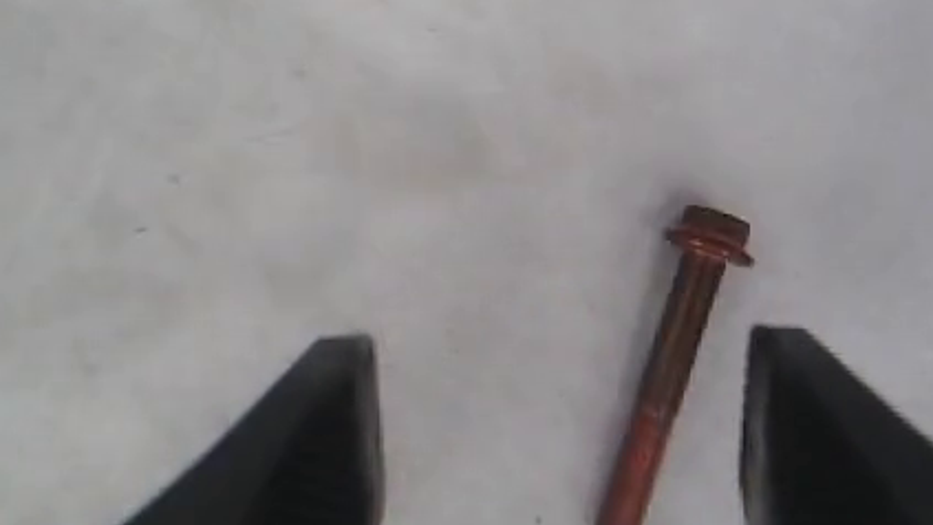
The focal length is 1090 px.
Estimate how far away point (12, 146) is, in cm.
22.3
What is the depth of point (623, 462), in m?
0.241
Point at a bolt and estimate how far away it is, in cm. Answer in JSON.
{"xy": [673, 373], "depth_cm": 24.4}
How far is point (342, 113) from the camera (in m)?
0.243
